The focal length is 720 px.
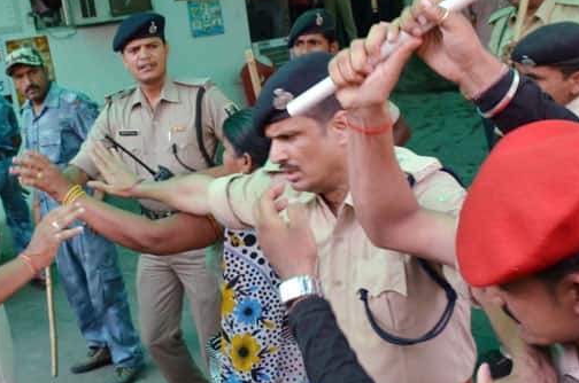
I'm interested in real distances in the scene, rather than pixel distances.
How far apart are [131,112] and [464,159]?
410 cm

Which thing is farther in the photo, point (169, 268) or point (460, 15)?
point (169, 268)

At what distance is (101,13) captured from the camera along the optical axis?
287 inches

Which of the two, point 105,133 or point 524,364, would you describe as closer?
point 524,364

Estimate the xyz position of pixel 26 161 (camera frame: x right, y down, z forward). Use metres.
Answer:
(-0.88, -0.10, 2.36)

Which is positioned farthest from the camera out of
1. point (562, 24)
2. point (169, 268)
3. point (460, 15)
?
point (169, 268)

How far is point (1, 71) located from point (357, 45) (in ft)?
19.8

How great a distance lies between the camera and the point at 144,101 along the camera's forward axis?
3.55 m

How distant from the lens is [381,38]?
1322mm

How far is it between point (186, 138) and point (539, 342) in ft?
8.20

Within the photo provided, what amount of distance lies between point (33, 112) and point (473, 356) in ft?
11.5

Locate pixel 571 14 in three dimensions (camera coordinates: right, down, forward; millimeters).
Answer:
(1427, -900, 3755)

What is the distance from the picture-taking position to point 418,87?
1125 centimetres

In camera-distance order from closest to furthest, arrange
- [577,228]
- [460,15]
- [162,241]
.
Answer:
[577,228] → [460,15] → [162,241]

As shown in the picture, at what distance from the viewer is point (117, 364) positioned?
3960mm

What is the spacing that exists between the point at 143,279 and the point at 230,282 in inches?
45.1

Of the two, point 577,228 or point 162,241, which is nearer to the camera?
point 577,228

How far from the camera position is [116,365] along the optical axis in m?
3.97

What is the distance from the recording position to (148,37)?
11.7 feet

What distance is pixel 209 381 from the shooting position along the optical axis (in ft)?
11.2

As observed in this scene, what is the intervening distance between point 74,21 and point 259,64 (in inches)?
83.8

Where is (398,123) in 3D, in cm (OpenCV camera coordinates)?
(47, -30, 316)

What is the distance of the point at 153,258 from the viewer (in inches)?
128
